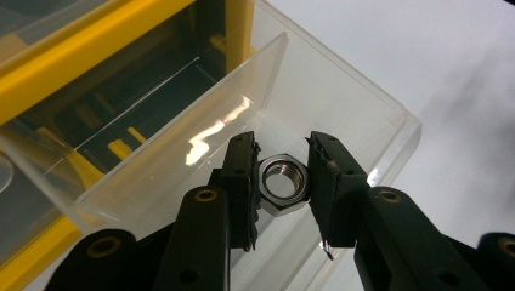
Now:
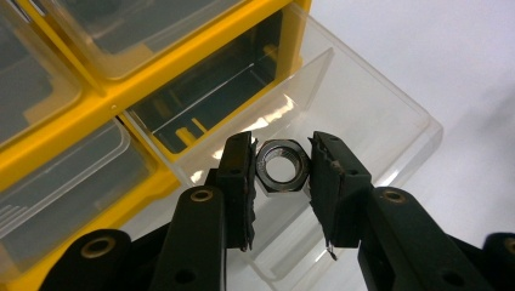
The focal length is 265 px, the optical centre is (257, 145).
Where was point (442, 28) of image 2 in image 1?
[401, 13]
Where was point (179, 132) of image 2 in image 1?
[112, 145]
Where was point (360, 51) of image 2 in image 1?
[319, 39]
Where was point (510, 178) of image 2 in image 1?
[478, 166]
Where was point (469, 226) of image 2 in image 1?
[444, 221]
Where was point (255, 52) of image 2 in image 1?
[199, 44]
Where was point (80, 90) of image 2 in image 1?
out of view
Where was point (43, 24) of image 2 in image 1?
out of view
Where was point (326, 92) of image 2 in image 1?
[284, 87]
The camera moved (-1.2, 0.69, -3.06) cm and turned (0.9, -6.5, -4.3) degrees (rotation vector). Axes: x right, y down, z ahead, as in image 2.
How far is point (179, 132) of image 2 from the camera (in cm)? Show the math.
Match in image 1: (112, 145)
Lens distortion: small
Corrected for the turn = (112, 145) rotated by (-0.9, 6.5, 4.3) degrees = (149, 140)
Disparity in x = 149 − 179 = -30 px
Pixels from centre = 149 − 257 = -108 px
Depth = (focal length × move right − pixels from centre × move ahead) ÷ disparity = (265 × (-1.2) − (-108) × (-3.06)) ÷ (-30) = (-318 − 330.48) ÷ (-30) = -648.48 ÷ (-30) = 21.6 cm
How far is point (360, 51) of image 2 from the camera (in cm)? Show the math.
Match in image 1: (319, 39)
Lens distortion: small
Corrected for the turn = (319, 39) rotated by (-0.9, 6.5, 4.3) degrees = (359, 46)
Disparity in y = 46 − 51 = -5 px, too small to triangulate
Depth ≈ 28.3 cm
